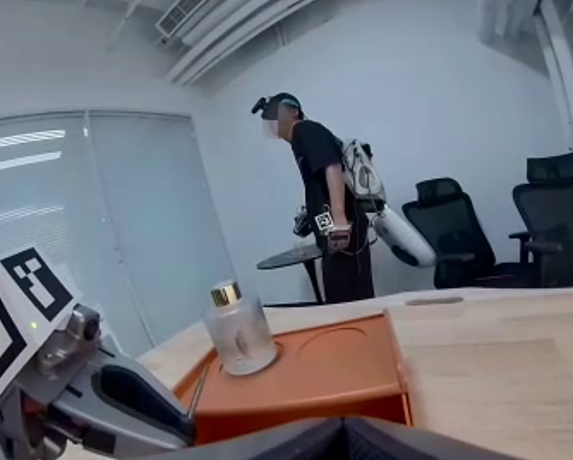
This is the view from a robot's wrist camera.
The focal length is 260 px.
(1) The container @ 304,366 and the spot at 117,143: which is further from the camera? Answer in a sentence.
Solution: Ranking the container @ 304,366 and the spot at 117,143 by depth, the farther comes out as the spot at 117,143.
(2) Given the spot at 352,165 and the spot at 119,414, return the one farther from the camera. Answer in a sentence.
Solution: In terms of distance to the camera, between the spot at 352,165 and the spot at 119,414 the larger belongs to the spot at 352,165.
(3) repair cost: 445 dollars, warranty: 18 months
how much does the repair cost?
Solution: the repair costs 445 dollars.
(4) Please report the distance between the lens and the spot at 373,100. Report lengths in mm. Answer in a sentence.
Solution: In this image, the depth of the spot at 373,100 is roughly 1907 mm.
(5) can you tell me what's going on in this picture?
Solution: a glass bottle sits on an orange stand on a wooden table, with a gripper in front and a person with gear strapped on standing near some chairs behind.
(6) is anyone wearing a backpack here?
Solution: yes, someone is wearing a backpack.
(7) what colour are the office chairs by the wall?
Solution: the office chairs are black.
